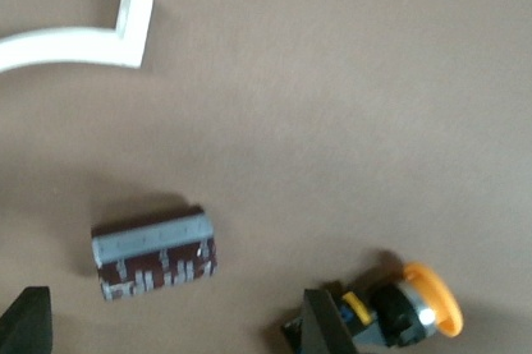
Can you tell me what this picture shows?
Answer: A brown cylinder with a silvery stripe and markings, a dark object with an orange round end, and part of a white frame-like piece lie on a plain beige surface, with dark gripper fingers at the bottom edge.
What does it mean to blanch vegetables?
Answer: Boil briefly, then cool in ice water
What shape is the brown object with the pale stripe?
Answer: A short cylinder
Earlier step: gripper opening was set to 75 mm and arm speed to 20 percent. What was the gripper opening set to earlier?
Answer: The gripper opening was set to 75 mm.
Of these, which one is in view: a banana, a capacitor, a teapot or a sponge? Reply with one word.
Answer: Capacitor
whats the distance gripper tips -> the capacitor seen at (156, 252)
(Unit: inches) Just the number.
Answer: 1.2
